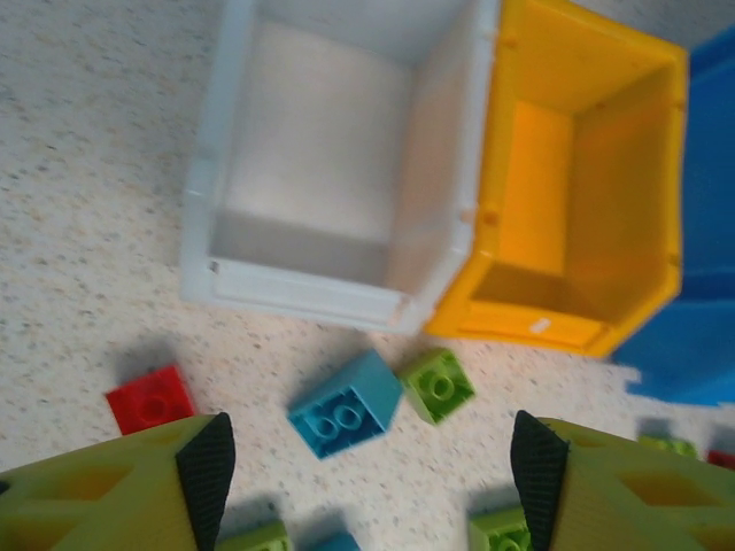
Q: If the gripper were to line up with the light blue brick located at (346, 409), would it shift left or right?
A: Left.
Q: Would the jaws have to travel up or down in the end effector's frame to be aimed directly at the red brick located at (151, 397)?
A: Down.
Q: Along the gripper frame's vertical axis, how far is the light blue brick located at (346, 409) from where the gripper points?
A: Down 9.4 cm.
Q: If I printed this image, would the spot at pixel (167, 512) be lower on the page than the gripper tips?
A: Yes.
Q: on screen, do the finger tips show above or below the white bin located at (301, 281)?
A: Below.
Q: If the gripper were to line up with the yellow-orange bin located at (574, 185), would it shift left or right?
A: Right.
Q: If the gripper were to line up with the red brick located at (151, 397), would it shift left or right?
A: Left.
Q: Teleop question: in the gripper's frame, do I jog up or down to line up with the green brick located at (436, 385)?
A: Down.
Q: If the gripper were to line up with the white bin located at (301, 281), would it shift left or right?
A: Left.
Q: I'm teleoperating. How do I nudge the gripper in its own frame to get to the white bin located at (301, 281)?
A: Left 3.4 cm, down 2.5 cm and forward 11.6 cm.
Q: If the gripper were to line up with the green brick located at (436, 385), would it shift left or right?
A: Right.
